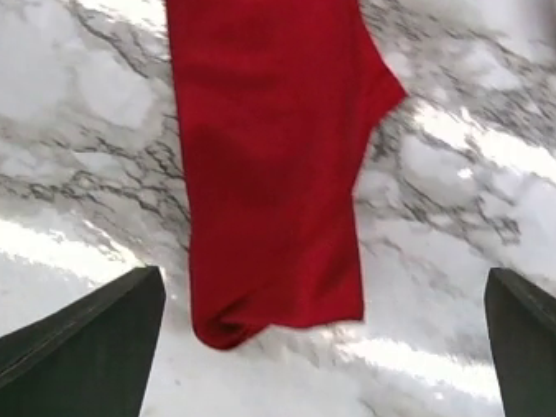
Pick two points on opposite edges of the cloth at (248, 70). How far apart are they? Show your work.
Physical size: about 8.1 cm
Edge pixels: (173, 77), (380, 59)
Size in the image = sqrt((380 - 173)^2 + (77 - 59)^2) = 208 px
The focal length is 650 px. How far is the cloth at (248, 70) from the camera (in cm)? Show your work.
Distance from the camera = focal length * physical size / size in the image = 650 * 8.1 / 208 = 25.3 cm
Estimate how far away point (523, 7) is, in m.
0.267
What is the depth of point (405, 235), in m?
0.279
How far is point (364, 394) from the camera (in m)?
0.291
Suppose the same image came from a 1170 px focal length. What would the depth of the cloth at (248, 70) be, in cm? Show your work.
Distance from the camera = focal length * physical size / size in the image = 1170 * 8.1 / 208 = 45.6 cm
